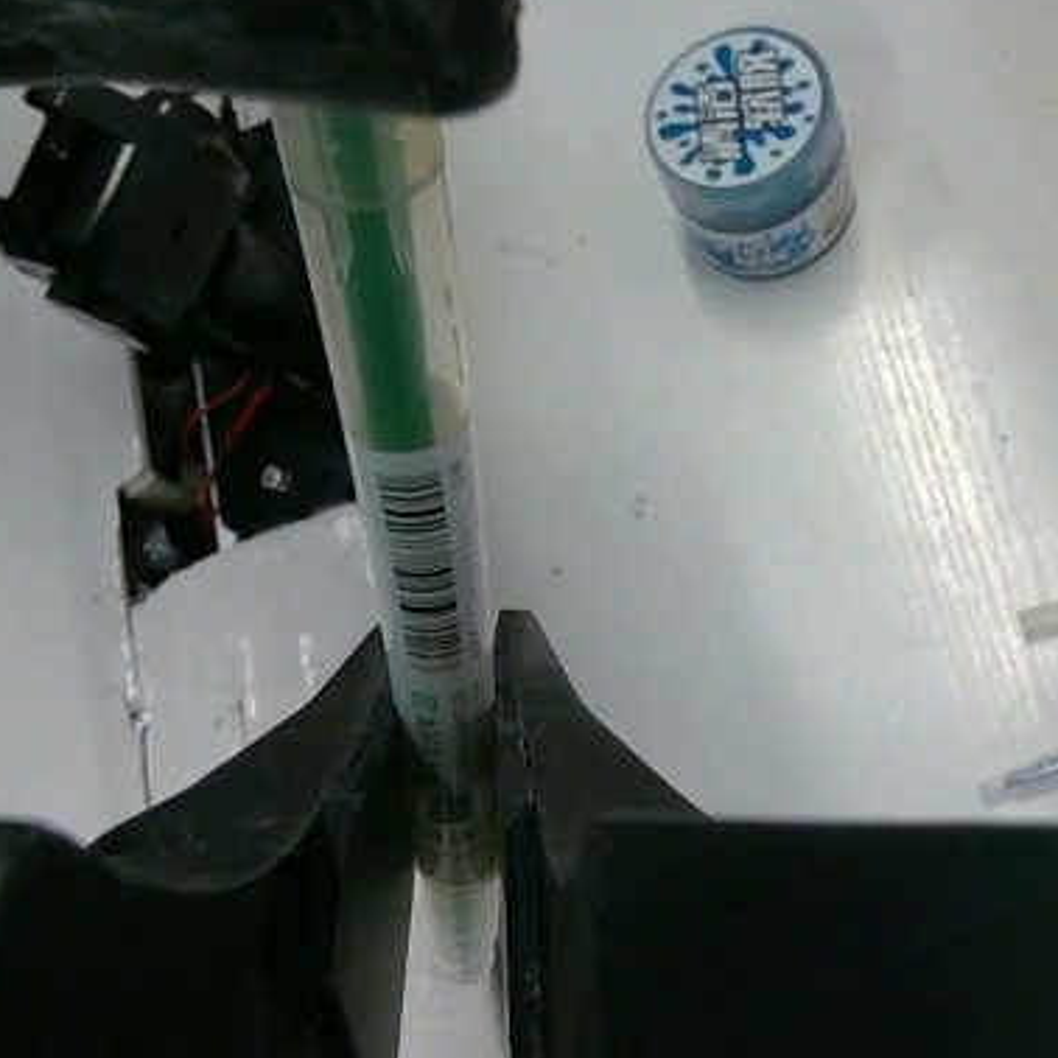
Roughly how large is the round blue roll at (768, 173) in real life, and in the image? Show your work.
True size ≈ 8.8 cm
Edges: (702, 41), (811, 258)
Size in the image = √((811 - 702)² + (258 - 41)²) = 243 px
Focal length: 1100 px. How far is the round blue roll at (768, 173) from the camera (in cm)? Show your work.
Distance from the camera = focal length · true size / size in the image = 1100 · 8.8 / 243 = 39.8 cm
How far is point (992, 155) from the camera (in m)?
0.404
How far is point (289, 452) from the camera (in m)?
0.484
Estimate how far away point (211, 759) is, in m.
0.465
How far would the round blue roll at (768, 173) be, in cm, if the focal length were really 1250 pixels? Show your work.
Distance from the camera = focal length · true size / size in the image = 1250 · 8.8 / 243 = 45.3 cm
